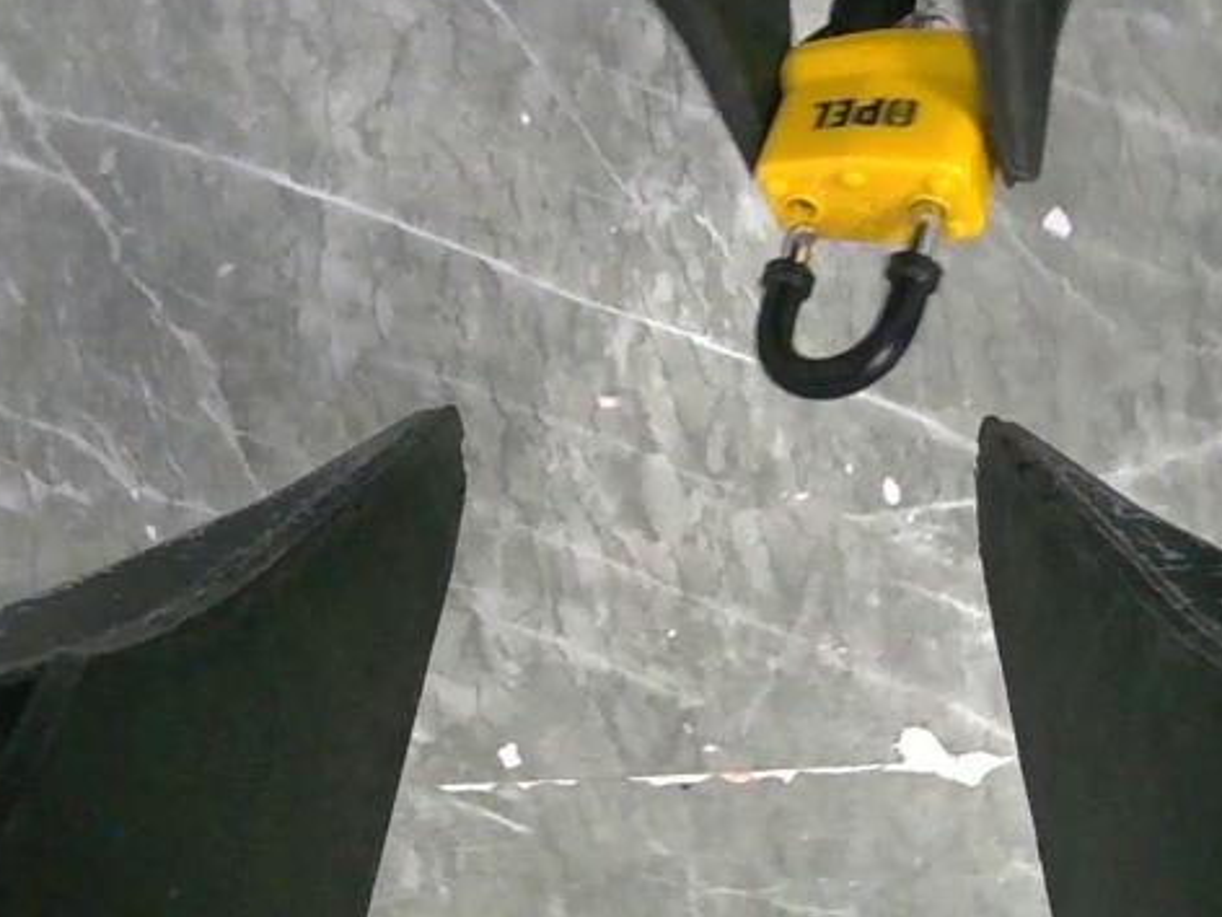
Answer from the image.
### Edge to edge, how wide is the yellow padlock at column 876, row 167?
43 millimetres

### What's the depth to the yellow padlock at column 876, row 167?
210 millimetres

